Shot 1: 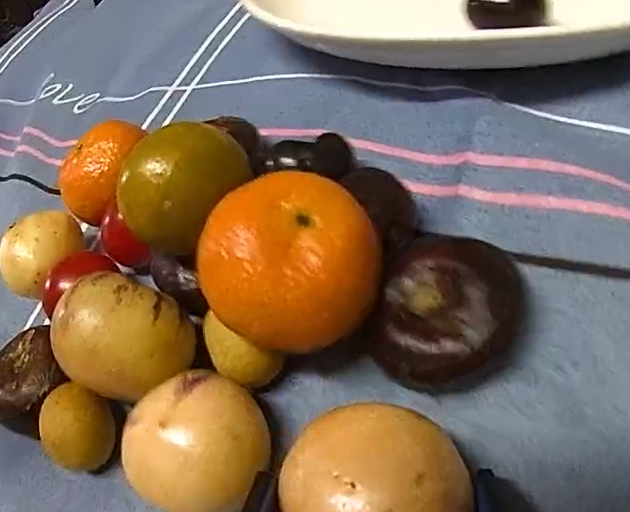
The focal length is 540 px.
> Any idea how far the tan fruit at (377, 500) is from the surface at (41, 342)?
14.0 cm
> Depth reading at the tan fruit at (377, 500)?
9.1 cm
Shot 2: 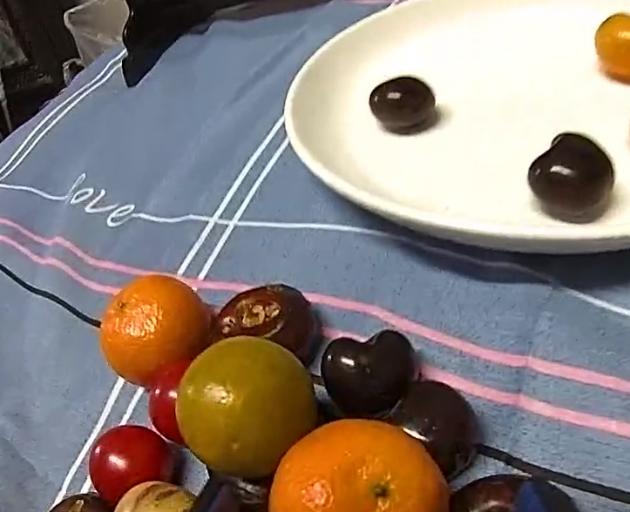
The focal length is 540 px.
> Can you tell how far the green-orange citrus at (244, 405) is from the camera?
13.0 cm
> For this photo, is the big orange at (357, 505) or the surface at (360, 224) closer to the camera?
the big orange at (357, 505)
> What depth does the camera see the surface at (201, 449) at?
13.3 cm
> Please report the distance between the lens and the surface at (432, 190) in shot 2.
23.0 cm
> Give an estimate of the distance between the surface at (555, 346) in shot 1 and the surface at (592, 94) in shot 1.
11.0 cm
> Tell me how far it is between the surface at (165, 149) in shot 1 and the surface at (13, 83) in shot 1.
36.5 cm
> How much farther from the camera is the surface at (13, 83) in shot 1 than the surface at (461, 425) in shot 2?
25.4 cm
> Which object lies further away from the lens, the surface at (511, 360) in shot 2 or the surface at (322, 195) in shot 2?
the surface at (322, 195) in shot 2
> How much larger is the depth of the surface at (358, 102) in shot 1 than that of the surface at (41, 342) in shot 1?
4.2 cm
